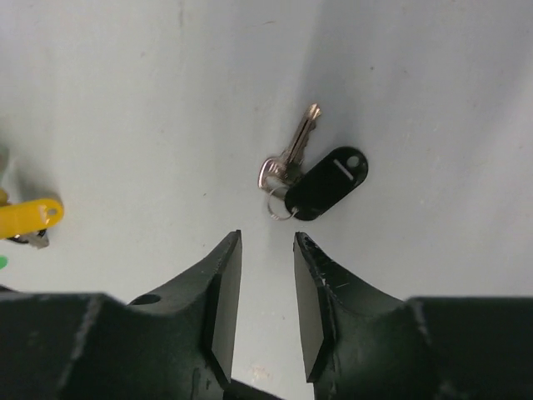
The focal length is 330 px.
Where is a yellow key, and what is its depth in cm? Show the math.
Location: (27, 217)
Edge pixels: (27, 201), (33, 231)
Size in pixels = √((33 - 27)² + (231 - 201)²) = 31 px
Physical size ≈ 2.0 cm
Depth = focal length · physical size / size in pixels = 330 · 2.0 / 31 = 21.3 cm
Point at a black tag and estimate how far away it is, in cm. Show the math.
Location: (343, 170)
Edge pixels: (297, 209), (362, 153)
Size in pixels = √((362 - 297)² + (209 - 153)²) = 86 px
Physical size ≈ 4.5 cm
Depth = focal length · physical size / size in pixels = 330 · 4.5 / 86 = 17.3 cm
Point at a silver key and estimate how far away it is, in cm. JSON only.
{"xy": [281, 168], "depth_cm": 17.6}
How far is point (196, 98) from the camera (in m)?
0.178
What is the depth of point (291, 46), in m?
0.156
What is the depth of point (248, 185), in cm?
18.6
